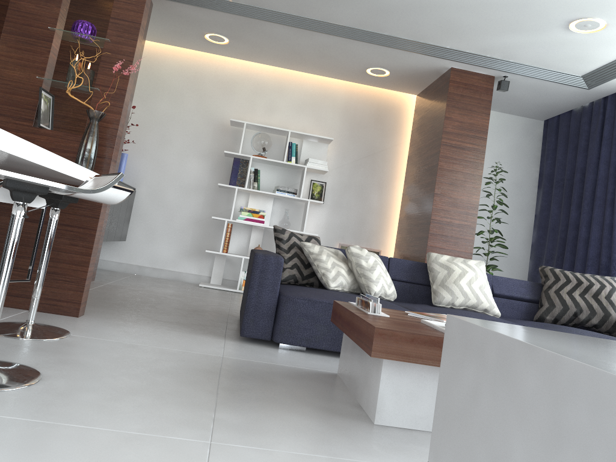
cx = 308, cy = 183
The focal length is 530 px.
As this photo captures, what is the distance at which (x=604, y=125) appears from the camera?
5248 mm

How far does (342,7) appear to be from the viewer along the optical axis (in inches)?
172

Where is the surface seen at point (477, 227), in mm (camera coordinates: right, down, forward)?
(1969, 506, 6178)

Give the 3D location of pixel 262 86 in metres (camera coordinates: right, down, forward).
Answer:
(-0.53, -1.13, 6.15)

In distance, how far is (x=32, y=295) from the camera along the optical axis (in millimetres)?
2378

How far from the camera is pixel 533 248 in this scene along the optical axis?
6165 mm

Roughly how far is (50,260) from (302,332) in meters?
1.42

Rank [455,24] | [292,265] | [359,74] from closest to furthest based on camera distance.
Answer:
1. [292,265]
2. [455,24]
3. [359,74]

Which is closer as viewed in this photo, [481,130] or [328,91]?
[481,130]

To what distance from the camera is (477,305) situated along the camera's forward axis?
3.69m

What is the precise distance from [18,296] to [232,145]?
3.44 m

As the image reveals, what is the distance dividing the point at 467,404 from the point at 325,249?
3.07 m

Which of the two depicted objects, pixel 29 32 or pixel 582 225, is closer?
pixel 29 32

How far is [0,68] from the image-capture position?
295 cm

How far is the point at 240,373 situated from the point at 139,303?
173 centimetres

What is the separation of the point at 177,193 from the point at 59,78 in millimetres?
2015

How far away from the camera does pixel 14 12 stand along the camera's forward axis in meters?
2.98

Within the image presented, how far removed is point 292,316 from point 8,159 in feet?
5.38

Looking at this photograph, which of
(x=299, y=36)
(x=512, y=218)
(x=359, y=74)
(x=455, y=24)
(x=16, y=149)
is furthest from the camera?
(x=512, y=218)

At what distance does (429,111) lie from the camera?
5671 mm

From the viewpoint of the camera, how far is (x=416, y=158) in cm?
581

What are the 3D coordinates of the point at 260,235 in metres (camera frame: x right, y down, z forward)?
(-0.53, 0.58, 5.94)

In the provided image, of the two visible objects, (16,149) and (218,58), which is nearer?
(16,149)
